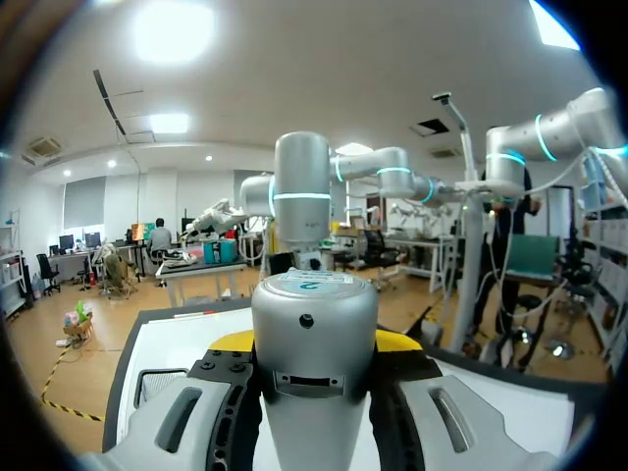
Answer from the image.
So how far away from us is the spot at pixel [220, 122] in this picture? I'd say 258 centimetres.
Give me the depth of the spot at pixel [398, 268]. It's roughly 383 centimetres from the lens.
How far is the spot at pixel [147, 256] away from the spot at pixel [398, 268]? Just about 531 centimetres.
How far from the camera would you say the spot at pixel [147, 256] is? I'd estimate 338 centimetres.
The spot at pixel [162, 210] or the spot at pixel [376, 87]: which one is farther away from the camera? Looks like the spot at pixel [162, 210].
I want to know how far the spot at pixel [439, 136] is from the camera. Roughly 292 centimetres from the viewpoint.
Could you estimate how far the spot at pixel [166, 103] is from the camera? Estimated at 165 centimetres.
